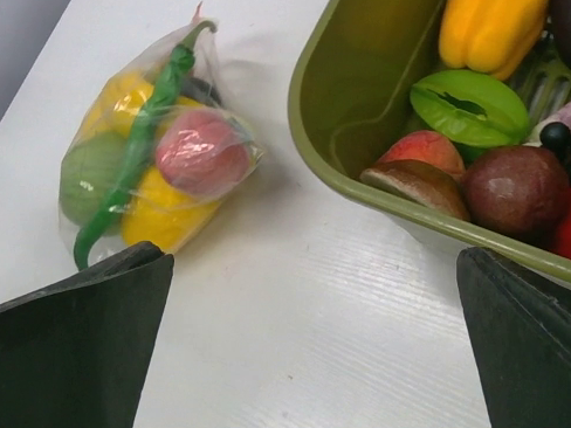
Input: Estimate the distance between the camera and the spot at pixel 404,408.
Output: 14.6 in
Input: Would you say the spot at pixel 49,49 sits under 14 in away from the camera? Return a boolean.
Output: False
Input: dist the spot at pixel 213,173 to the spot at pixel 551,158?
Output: 10.2 in
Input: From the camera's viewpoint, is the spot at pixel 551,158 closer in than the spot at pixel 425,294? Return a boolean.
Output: True
